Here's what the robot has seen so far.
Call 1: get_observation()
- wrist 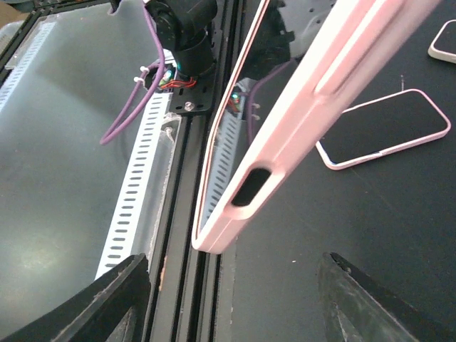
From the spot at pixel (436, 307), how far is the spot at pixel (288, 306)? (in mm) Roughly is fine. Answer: 133 millimetres
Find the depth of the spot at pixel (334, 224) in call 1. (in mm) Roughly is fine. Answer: 309 millimetres
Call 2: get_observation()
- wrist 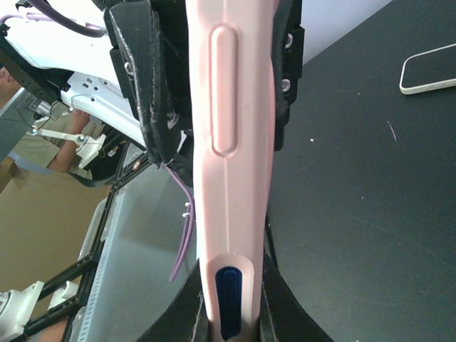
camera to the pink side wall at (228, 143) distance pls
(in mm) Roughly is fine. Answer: 45 millimetres
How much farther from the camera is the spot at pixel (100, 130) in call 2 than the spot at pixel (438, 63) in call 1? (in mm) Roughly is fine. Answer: 1078 millimetres
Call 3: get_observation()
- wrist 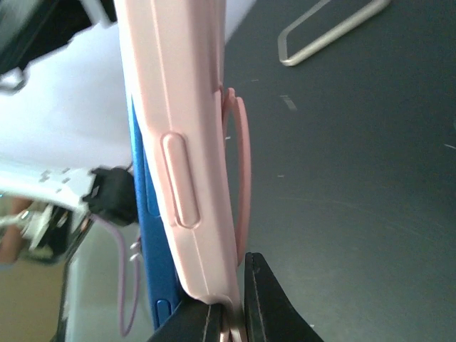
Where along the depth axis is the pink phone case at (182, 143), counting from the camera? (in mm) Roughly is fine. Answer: 45 millimetres
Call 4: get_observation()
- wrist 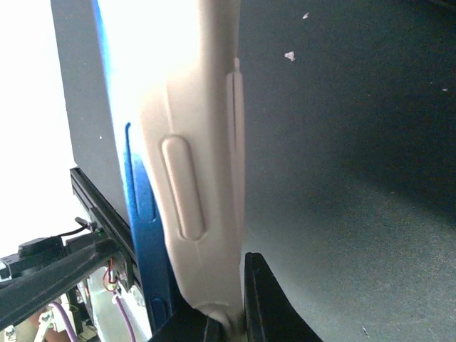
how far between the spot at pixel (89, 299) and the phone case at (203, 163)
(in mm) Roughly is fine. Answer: 1014 millimetres
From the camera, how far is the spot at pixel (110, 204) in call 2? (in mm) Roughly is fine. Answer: 976 millimetres
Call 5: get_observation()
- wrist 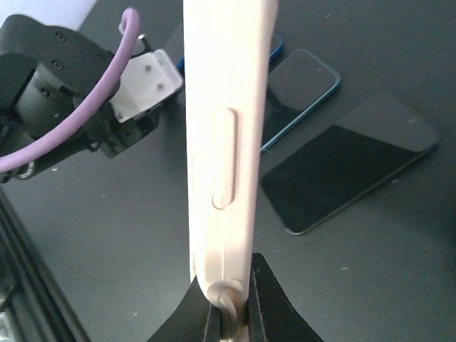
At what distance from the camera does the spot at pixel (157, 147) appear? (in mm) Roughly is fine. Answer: 381 millimetres
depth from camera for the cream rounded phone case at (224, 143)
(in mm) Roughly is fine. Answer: 54 millimetres
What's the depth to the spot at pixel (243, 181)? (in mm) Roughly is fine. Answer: 57 millimetres
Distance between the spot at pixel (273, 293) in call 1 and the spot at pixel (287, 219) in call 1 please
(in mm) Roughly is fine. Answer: 82 millimetres
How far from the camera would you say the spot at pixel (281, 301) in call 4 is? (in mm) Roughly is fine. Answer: 61 millimetres
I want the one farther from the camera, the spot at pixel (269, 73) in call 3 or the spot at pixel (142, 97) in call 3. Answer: The spot at pixel (269, 73) in call 3
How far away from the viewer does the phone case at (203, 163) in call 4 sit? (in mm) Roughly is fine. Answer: 46 millimetres
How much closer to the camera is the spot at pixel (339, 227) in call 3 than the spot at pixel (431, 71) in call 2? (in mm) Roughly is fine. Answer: 123 millimetres
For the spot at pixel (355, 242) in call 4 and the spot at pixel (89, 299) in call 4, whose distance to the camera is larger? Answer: The spot at pixel (89, 299) in call 4
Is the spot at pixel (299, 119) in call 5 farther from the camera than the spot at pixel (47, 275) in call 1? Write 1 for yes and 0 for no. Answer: 0
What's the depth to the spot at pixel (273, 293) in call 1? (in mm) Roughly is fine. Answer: 288 millimetres
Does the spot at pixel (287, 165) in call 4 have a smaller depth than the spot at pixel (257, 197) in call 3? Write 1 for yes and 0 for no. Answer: 1
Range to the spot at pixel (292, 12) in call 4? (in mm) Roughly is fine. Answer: 129 millimetres
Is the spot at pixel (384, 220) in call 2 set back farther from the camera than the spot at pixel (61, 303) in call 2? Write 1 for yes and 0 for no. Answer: 0
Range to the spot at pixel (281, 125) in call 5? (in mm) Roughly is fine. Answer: 291 millimetres
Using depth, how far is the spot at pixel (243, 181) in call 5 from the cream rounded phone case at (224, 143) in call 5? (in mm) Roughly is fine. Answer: 9 millimetres
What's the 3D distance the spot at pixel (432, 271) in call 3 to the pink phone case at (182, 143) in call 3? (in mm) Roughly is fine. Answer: 249 millimetres
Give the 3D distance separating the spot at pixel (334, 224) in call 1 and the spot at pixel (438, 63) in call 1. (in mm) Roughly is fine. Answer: 284 millimetres
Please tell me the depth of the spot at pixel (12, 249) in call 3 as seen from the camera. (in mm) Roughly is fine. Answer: 1369 millimetres
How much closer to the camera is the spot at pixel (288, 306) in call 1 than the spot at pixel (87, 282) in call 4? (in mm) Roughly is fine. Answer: 537 millimetres
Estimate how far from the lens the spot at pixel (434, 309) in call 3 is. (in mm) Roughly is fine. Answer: 203 millimetres
